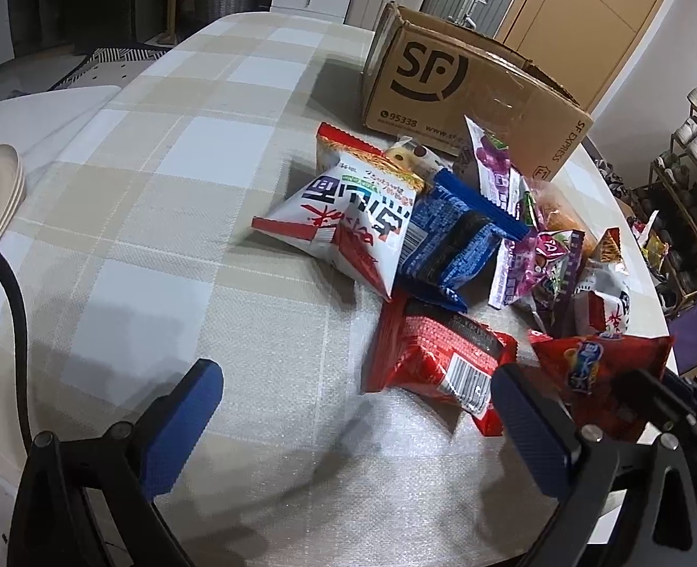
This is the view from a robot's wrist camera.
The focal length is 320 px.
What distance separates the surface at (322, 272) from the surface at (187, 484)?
14.5 centimeters.
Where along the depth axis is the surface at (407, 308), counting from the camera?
17.5 centimeters.
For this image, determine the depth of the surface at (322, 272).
19.8 centimeters.
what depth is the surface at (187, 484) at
11.8 centimeters.
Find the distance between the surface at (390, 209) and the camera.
17.3 centimeters.
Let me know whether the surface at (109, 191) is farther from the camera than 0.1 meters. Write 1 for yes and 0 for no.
1
